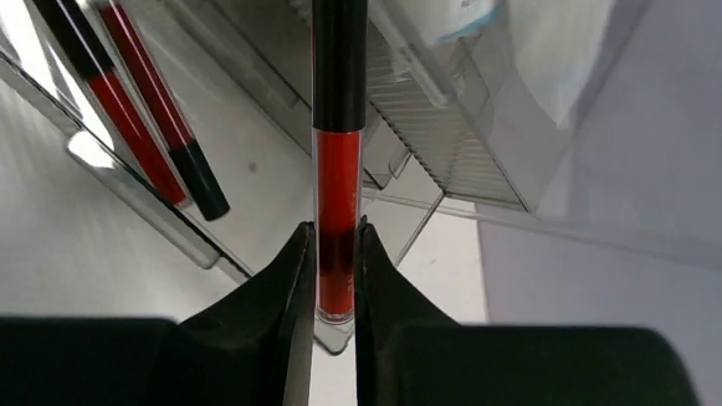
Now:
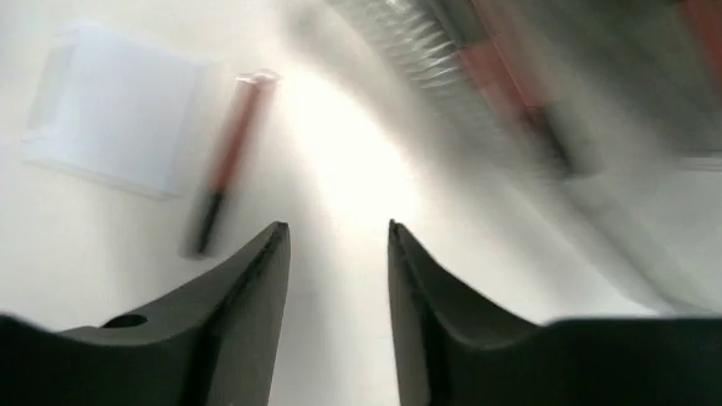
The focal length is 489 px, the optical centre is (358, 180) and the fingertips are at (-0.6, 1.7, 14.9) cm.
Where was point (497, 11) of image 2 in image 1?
[119, 40]
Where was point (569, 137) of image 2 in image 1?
[205, 180]
